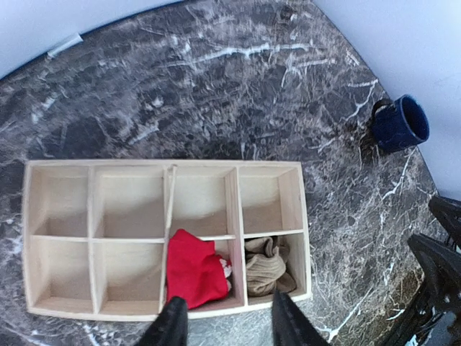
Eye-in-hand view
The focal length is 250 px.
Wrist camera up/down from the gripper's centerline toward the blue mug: up
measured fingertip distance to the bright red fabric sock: 15.3 centimetres
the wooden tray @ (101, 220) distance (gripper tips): 21.1 centimetres
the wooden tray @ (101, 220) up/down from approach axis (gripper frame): down 6.4 centimetres
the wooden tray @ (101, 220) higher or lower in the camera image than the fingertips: higher
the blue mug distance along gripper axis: 27.3 centimetres
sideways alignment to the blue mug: right 28.8 centimetres
